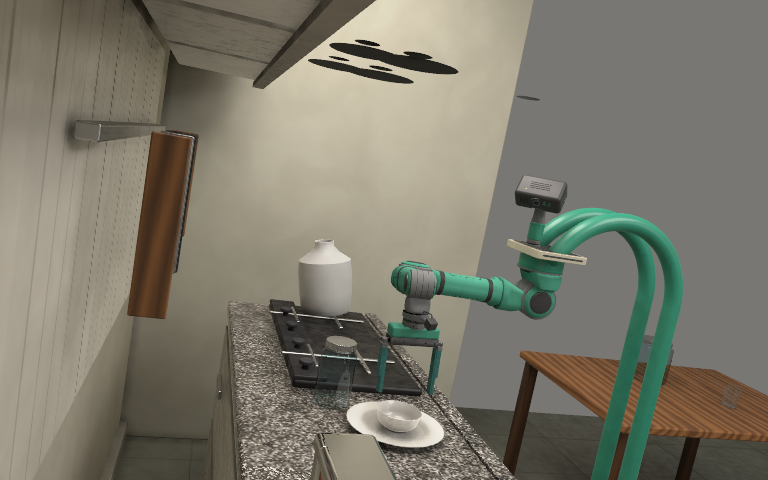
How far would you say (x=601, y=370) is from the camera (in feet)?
10.738

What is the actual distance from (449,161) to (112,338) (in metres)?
1.873

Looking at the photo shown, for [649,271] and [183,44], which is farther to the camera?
[649,271]

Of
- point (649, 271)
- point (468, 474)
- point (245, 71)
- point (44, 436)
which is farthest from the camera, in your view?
point (649, 271)

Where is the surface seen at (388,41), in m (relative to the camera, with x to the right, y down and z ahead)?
(0.023, -1.000, 3.097)

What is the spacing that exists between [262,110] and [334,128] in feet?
1.198

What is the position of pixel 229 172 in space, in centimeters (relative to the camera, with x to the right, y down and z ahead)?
(-75.6, -33.0, 300.7)

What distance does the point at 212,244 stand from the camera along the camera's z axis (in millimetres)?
3047

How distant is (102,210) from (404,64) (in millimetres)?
989

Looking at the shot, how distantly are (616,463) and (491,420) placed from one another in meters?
1.634

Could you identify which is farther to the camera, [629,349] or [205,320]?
[205,320]

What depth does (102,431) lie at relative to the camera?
7.800 ft

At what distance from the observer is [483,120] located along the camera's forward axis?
3.304m

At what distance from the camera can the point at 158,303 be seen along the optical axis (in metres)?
1.169

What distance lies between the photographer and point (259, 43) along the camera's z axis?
4.331 ft

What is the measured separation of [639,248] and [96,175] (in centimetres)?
179.1

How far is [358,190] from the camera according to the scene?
3.192 metres

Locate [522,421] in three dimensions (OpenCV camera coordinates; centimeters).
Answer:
(75.5, 98.9, 334.9)

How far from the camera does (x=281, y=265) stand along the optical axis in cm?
315.6

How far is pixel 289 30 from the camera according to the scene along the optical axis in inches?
43.66

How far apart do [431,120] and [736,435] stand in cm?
204.4

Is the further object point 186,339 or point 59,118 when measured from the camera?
point 186,339

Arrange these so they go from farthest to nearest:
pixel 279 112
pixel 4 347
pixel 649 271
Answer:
pixel 279 112
pixel 649 271
pixel 4 347
